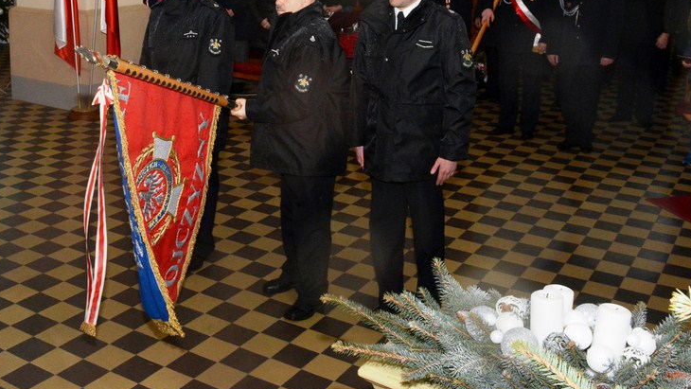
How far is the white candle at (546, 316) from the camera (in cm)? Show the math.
Edges: (540, 289), (540, 343)
Physical span ≈ 12.3 cm
Span in pixels = 343 − 289 = 54 px
Focal length ≈ 890 px
Distance from the camera = focal length × physical span / span in pixels = 890 × 12.3 / 54 = 202.7 cm
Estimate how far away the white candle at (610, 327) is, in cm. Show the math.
Edges: (614, 303), (614, 356)
Physical span ≈ 11.3 cm
Span in pixels = 356 − 303 = 53 px
Distance from the camera = focal length × physical span / span in pixels = 890 × 11.3 / 53 = 189.8 cm
